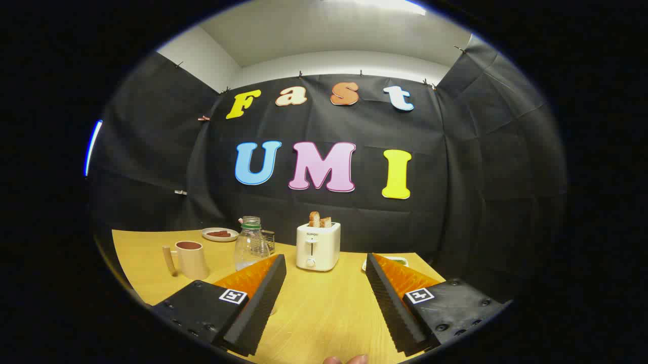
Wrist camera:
The spot at (x=218, y=278) appears at a camera distance of 294 mm.
Seen from the camera, the spot at (x=279, y=190) lies at a depth of 880 mm.
For the spot at (x=232, y=260) versus the spot at (x=451, y=261), the deeper object is the spot at (x=451, y=261).
Depth comparison of the spot at (x=439, y=222) and the spot at (x=356, y=282): the farther is the spot at (x=439, y=222).
The distance from the camera to the spot at (x=255, y=83) is 1111 mm.
